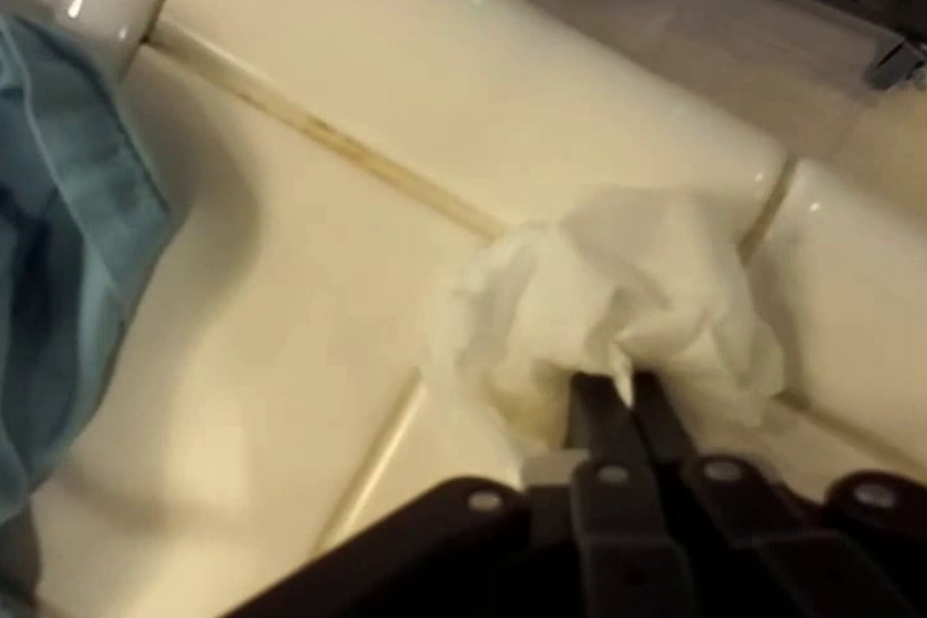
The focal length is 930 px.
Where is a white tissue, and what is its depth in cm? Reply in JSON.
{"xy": [608, 294], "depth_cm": 15.3}
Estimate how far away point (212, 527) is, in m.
0.189
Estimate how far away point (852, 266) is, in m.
0.173
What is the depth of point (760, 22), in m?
1.010
